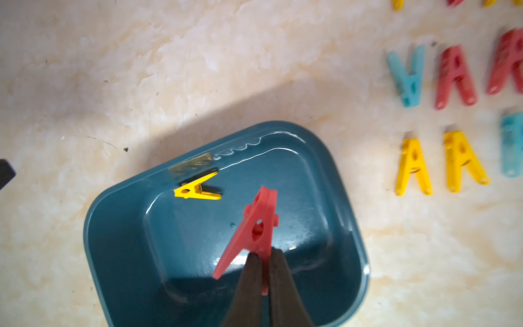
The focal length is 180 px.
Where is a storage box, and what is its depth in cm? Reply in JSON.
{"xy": [113, 255], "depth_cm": 19.2}
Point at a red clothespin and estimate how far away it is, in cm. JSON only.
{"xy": [254, 223], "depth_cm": 8.9}
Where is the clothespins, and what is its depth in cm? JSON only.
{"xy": [455, 76], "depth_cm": 17.7}
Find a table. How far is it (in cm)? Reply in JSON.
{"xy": [141, 70], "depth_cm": 23.8}
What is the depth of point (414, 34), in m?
0.191
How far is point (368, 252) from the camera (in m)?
0.203
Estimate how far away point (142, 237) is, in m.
0.228
